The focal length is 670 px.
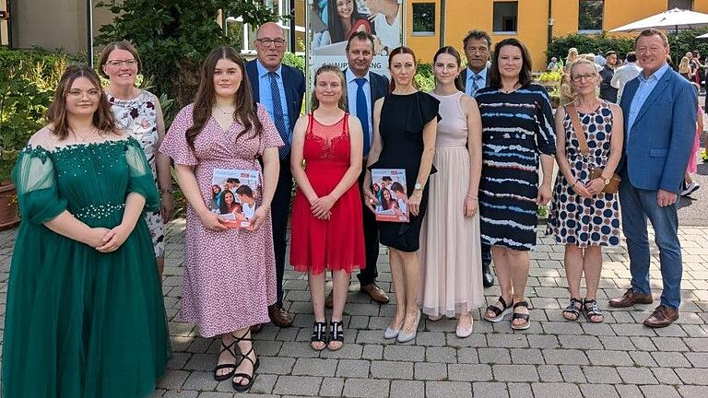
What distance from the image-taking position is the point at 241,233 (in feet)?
12.6

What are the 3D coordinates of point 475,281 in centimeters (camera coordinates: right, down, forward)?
(84, 57, 463)

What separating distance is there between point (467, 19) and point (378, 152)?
3526 centimetres

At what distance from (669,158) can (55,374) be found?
3.95 metres

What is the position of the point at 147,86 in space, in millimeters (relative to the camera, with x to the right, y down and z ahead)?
(-2249, -1227, 7238)

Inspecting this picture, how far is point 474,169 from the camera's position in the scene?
14.5 feet

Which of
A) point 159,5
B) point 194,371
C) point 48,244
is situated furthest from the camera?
point 159,5

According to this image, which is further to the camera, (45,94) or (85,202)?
(45,94)

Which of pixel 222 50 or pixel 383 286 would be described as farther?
pixel 383 286

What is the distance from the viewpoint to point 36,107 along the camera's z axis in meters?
6.65

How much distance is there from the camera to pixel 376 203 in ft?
14.5

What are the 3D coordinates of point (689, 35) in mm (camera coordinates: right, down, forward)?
(16871, -8238, 33531)

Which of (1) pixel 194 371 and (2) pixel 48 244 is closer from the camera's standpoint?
(2) pixel 48 244

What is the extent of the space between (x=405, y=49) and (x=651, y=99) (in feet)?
5.65

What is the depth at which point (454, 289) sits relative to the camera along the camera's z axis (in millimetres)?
4586

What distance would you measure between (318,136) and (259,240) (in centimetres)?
80

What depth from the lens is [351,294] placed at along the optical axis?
216 inches

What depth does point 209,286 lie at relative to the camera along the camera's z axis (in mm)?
3793

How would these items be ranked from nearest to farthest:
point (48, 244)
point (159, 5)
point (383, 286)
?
point (48, 244) → point (383, 286) → point (159, 5)

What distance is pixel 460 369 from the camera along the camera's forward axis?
4.05m

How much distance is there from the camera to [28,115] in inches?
268

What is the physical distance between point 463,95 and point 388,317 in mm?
1727

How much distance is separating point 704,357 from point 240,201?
303cm
